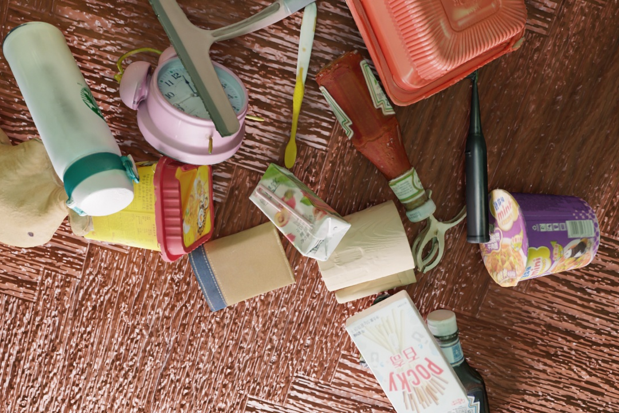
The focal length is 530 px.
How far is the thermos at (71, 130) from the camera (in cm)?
54.3
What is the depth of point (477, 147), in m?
0.60
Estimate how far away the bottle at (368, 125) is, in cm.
59.8
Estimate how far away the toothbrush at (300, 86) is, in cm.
61.2
